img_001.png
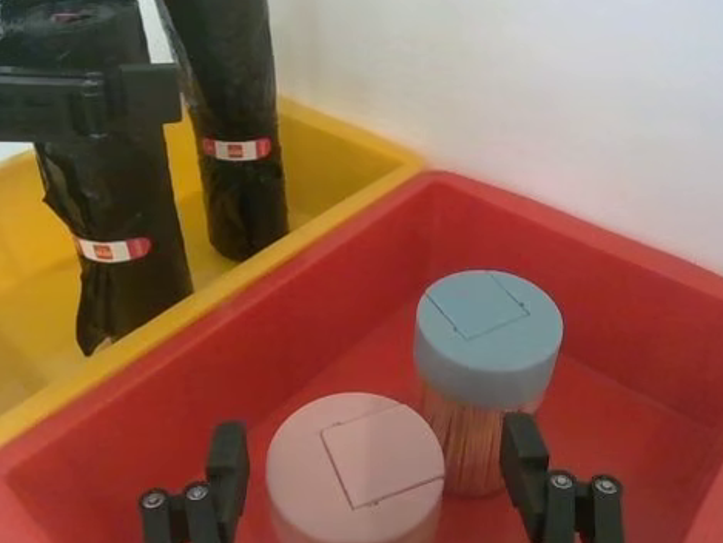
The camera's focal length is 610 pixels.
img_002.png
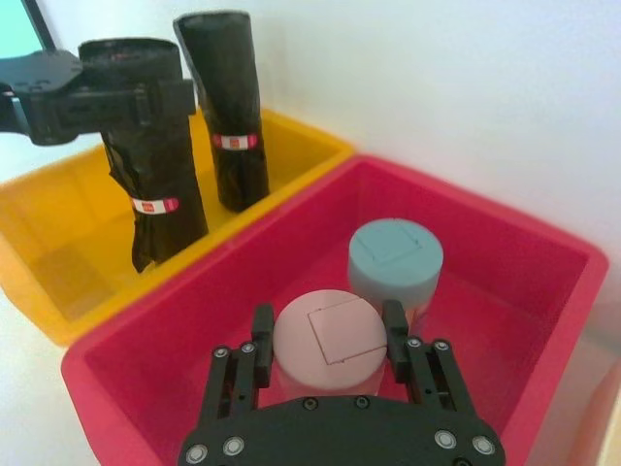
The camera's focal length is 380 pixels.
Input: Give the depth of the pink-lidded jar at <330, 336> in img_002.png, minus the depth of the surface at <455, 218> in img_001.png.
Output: -15.6 centimeters
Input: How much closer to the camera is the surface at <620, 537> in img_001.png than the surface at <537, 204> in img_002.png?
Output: 11.7 centimeters
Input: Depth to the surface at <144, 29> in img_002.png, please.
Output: 45.0 centimeters
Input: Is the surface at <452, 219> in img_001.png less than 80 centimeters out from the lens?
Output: yes
